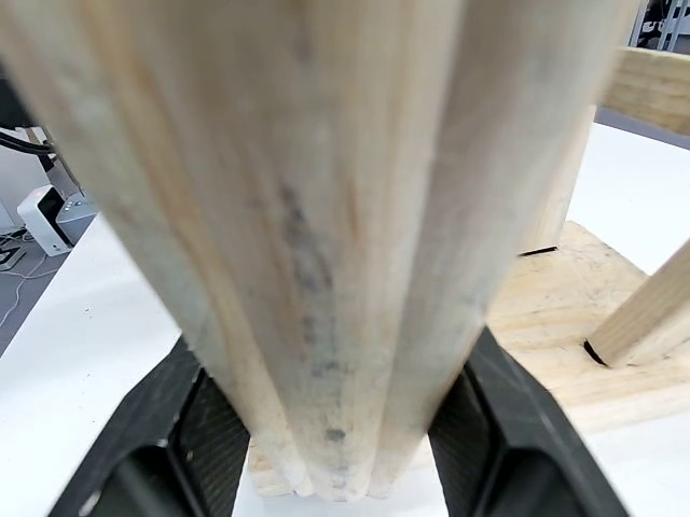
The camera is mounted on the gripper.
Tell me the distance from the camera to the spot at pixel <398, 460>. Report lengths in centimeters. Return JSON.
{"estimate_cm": 8.5}

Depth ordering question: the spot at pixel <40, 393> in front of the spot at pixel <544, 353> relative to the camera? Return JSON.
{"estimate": false}

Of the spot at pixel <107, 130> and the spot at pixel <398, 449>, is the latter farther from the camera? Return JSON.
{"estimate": true}

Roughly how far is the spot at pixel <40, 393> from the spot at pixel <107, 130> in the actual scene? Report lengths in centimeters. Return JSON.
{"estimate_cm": 27.6}

